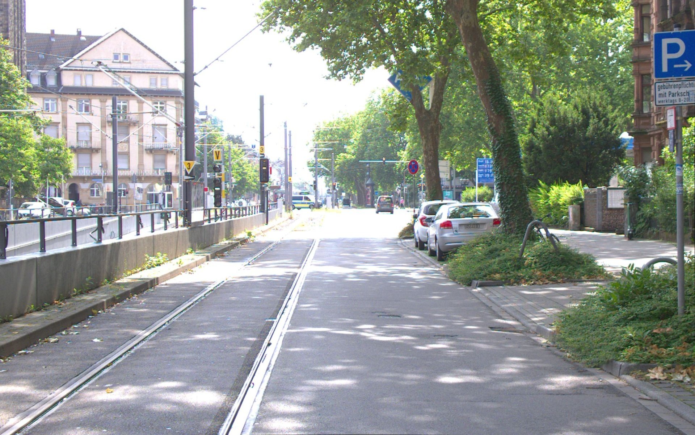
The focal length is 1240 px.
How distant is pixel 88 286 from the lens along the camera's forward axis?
17.9m

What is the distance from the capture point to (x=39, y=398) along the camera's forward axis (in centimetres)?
964

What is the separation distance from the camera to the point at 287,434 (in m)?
8.22

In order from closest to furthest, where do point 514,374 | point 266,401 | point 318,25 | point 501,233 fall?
point 266,401, point 514,374, point 501,233, point 318,25

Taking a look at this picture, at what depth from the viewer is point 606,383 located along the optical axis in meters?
10.5

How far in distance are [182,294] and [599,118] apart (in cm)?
4265

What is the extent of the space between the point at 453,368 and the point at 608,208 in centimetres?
3815

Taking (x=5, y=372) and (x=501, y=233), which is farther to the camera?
(x=501, y=233)

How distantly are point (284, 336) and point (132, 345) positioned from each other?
195 cm

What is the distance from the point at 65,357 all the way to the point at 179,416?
3.69m

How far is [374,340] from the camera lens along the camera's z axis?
1362 centimetres

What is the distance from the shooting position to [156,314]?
16.4m

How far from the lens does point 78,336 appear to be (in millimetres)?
13861

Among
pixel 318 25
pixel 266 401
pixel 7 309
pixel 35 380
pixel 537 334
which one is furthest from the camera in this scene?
pixel 318 25

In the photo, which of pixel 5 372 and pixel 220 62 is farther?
pixel 220 62

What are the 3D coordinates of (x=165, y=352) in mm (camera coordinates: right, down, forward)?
(-1784, 1374, 12293)

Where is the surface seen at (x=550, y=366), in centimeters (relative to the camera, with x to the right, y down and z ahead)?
(195, 144, 1175)

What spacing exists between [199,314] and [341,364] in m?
5.43

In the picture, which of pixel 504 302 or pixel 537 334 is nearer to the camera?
pixel 537 334

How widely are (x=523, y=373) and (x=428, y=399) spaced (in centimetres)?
180

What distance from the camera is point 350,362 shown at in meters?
11.8

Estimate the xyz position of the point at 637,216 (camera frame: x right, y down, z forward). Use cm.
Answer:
(958, 11, 4070)

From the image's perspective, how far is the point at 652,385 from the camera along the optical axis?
33.6 feet
